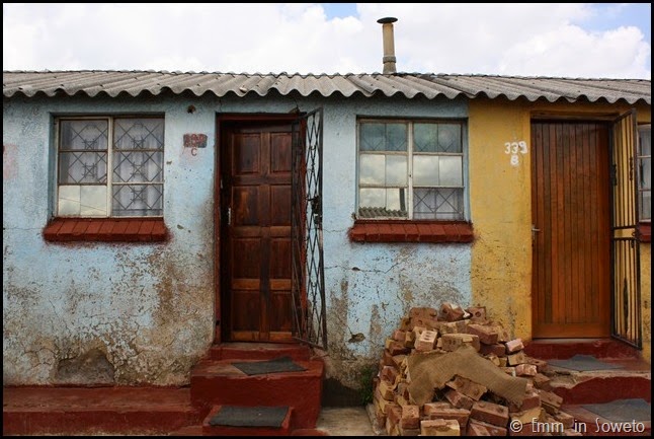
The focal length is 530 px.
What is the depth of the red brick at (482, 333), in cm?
506.6
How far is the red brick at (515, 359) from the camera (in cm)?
506.6
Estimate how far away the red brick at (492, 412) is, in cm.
444.1
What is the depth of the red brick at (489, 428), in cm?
437.1
